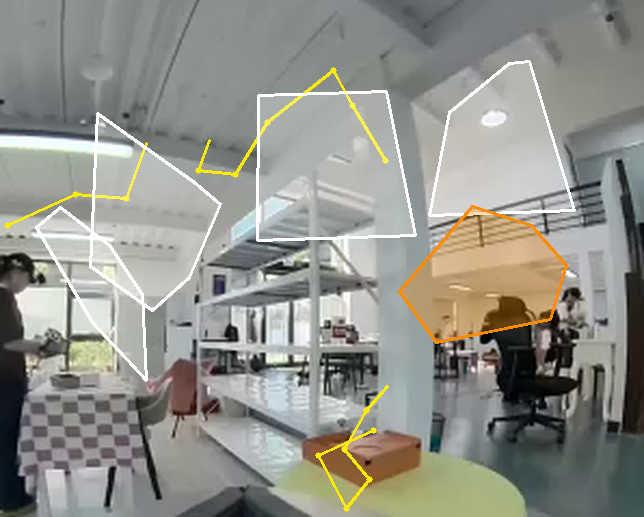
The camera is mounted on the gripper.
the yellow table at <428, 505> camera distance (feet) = 2.1
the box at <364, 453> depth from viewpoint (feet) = 2.5
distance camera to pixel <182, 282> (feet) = 19.7
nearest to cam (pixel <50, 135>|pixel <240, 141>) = pixel <50, 135>
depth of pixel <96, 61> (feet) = 5.0
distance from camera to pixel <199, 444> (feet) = 8.9
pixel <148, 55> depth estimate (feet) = 6.2
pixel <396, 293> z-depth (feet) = 6.2
